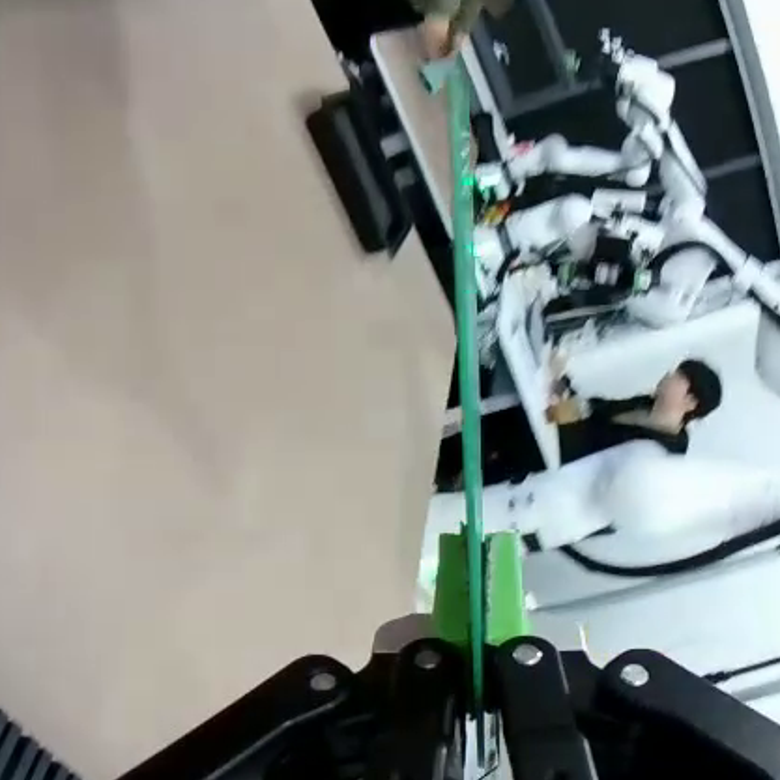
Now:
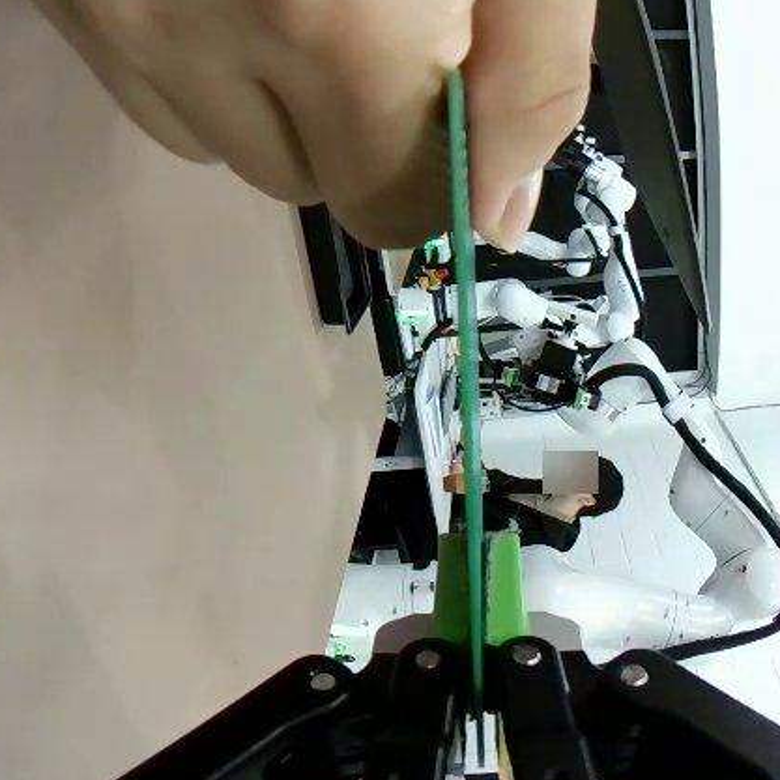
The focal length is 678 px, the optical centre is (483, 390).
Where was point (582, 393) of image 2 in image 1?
[640, 277]
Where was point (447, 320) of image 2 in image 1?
[514, 252]
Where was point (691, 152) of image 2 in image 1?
[726, 40]
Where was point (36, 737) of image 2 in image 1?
[87, 631]
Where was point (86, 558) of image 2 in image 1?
[129, 465]
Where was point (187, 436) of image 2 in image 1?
[227, 356]
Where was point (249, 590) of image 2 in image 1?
[320, 500]
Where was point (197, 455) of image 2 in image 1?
[240, 373]
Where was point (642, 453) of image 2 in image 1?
[745, 352]
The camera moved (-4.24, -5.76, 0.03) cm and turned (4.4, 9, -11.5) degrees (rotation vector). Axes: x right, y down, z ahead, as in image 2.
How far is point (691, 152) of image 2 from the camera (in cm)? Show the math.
In image 1: (726, 40)
Lens distortion: too large to triangulate
Depth by eye ≈ 446.5 cm
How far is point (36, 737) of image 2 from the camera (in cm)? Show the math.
In image 1: (87, 631)
Lens distortion: too large to triangulate
Depth by eye ≈ 20.1 cm
